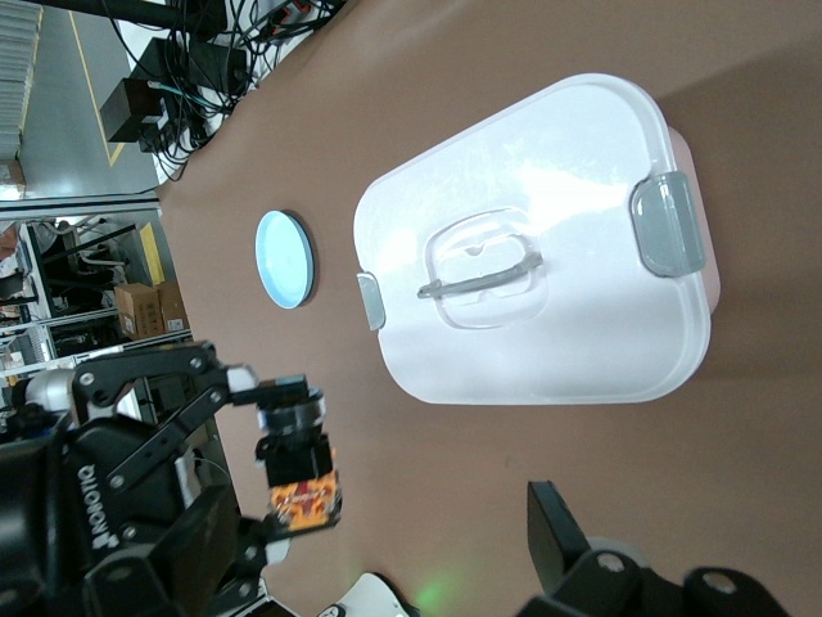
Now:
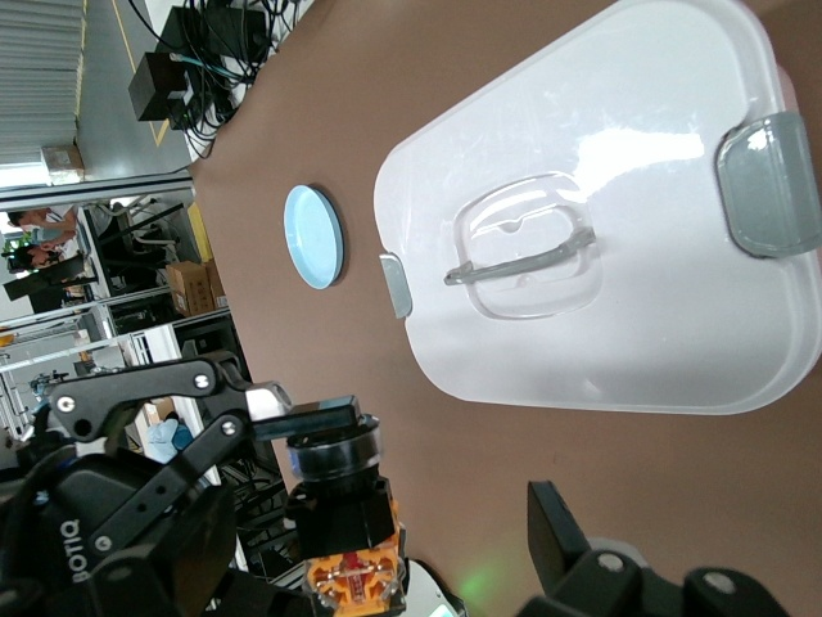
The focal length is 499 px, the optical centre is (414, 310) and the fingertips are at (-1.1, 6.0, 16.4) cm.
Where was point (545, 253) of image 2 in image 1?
[503, 272]
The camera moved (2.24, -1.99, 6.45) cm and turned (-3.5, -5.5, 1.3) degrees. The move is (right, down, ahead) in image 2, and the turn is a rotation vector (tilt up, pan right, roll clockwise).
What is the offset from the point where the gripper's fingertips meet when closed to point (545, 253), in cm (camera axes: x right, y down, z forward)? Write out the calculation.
Same point in image 1: (503, 272)
Lens distortion: small
With the camera's turn undone = (503, 272) rotated by (3.5, 5.5, -1.3) degrees = (553, 237)
Parallax in y = 237 - 253 = -16 px
Pixels from centre = 237 - 310 = -73 px
Depth = (focal length * move down - pixels from centre * move ahead) / parallax = (499 * (-1.99) - (-73) * 6.45) / (-16) = (-993.01 - (-470.85)) / (-16) = -522.16 / (-16) = 32.6 cm
Right of the camera = (x - centre x) * depth / focal length = (545 - 414) * 32.6 / 499 = 8.6 cm
Down from the camera = (y - centre y) * depth / focal length = (253 - 310) * 32.6 / 499 = -3.7 cm
Offset = (right, down, depth) - fingertips = (8.6, -3.7, 32.6) - (-1.1, 6.0, 16.4) = (9.7, -9.7, 16.2) cm
Would the fingertips close on that exact spot? no
